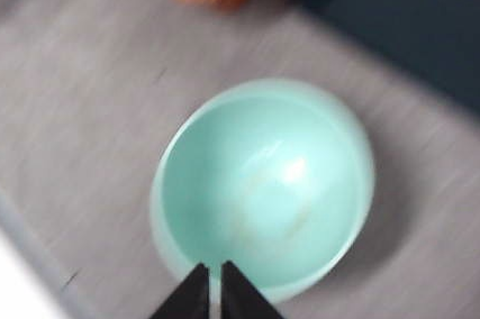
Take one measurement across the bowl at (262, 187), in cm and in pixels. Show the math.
True size ≈ 12.0 cm
Edges: (165, 154), (361, 225)
Apparent size = √((361 - 165)² + (225 - 154)²) = 208 px
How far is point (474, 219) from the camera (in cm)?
29.2
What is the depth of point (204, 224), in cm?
32.0
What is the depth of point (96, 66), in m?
0.412
